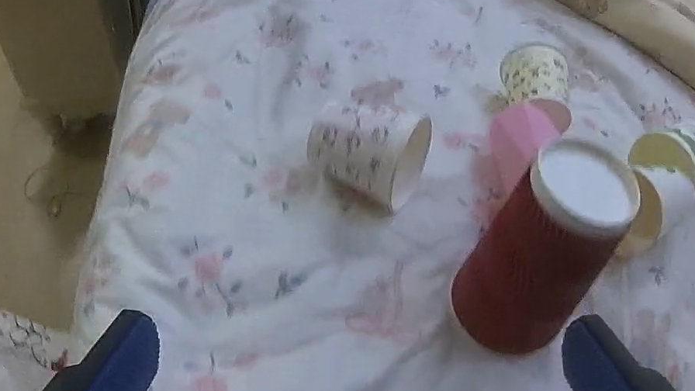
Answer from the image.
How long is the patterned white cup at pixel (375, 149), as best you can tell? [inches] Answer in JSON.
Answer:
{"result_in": 3.5}
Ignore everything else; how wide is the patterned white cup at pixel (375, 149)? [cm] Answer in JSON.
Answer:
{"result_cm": 6.0}
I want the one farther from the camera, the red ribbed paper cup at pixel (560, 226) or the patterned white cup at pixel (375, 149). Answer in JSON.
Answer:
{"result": "patterned white cup"}
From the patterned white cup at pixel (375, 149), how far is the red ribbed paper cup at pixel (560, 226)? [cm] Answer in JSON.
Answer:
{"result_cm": 14.0}
